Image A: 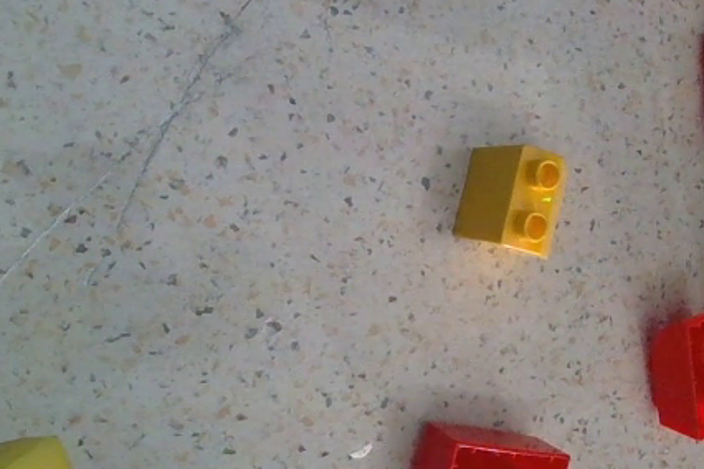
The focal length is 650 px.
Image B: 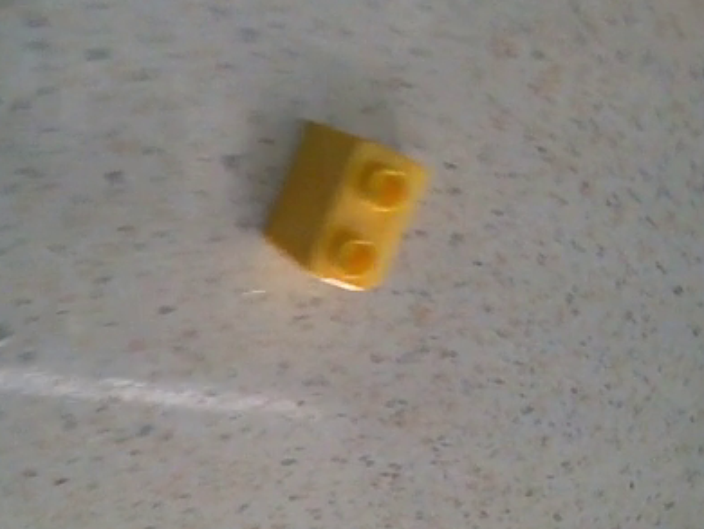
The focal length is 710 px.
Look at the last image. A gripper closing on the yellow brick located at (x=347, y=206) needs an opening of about 3.3 centimeters.
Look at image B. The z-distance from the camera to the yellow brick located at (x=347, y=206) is 15.2 centimeters.
